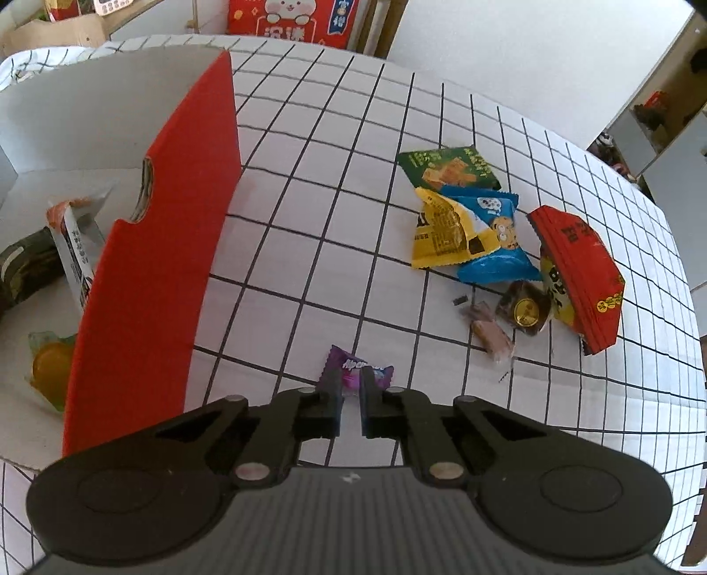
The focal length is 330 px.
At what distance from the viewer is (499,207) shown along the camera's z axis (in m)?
0.212

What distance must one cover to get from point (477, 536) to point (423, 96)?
14.94 inches

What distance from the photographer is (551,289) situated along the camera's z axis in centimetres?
20.1

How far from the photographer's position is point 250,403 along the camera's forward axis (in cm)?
17.3

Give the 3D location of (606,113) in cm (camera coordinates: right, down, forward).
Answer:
(87.9, -62.5, 74.4)

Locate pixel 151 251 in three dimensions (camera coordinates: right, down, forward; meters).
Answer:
(-0.079, -0.018, 0.114)

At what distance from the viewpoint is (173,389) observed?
0.488 feet

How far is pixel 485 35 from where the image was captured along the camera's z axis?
0.671 meters

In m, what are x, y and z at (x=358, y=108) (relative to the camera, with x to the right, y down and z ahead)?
(0.008, -0.179, 0.282)

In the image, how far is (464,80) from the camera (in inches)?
32.91

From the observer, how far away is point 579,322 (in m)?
0.175

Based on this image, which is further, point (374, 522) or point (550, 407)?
point (550, 407)

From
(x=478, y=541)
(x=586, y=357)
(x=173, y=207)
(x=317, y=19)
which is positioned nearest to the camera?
(x=478, y=541)

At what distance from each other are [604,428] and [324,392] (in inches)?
10.14

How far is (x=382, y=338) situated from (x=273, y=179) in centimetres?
14.0

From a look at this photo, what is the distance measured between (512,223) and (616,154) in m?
2.639

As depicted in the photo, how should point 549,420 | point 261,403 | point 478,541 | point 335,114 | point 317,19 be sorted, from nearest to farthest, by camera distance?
point 478,541
point 261,403
point 549,420
point 335,114
point 317,19

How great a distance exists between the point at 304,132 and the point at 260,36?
2.196ft

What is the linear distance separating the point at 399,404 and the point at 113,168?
0.911ft

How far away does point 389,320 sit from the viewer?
206 millimetres

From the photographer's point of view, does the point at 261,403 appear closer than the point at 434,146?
Yes

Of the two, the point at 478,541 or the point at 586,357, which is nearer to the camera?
the point at 478,541

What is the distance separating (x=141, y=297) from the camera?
110mm
